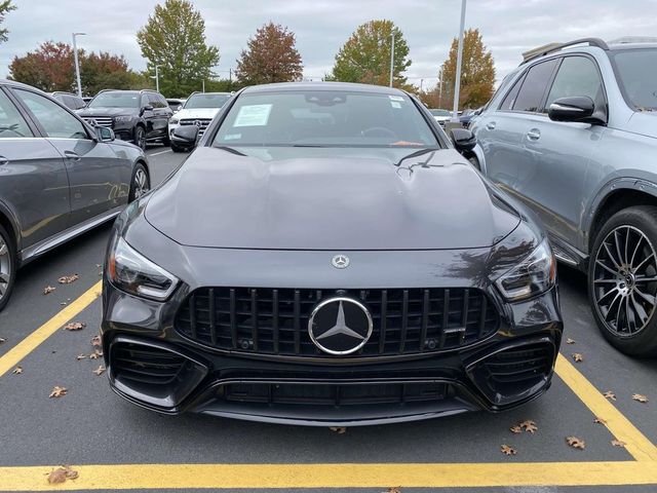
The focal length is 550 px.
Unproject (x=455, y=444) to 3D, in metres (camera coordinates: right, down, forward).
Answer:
(0.57, 0.89, 2.46)

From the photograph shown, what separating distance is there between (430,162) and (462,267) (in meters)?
1.07

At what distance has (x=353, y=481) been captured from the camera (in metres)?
2.23

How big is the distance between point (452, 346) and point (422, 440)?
597 millimetres

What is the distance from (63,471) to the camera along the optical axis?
2250 mm

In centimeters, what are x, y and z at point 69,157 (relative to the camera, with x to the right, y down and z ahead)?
(-226, -77, 477)

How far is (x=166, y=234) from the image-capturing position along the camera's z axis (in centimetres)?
230

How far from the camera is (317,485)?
2.20m

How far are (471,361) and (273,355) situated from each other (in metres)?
0.78

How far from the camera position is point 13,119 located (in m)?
4.30

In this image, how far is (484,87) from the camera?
51781 mm

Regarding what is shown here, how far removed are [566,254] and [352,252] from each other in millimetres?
2514

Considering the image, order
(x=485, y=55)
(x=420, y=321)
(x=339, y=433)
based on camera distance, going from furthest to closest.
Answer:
(x=485, y=55) → (x=339, y=433) → (x=420, y=321)

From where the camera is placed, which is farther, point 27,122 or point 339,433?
point 27,122

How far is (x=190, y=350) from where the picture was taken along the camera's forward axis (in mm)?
2137

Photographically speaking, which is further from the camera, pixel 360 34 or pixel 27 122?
pixel 360 34

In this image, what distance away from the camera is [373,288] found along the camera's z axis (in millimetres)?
2068

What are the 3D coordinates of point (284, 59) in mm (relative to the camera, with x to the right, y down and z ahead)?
(-4591, -19712, 57562)

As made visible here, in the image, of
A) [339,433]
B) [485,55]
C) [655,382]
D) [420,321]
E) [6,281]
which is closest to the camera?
[420,321]

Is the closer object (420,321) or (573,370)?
(420,321)

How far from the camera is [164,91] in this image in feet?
199

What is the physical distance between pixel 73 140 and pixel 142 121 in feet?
33.3

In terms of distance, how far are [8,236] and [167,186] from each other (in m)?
1.87
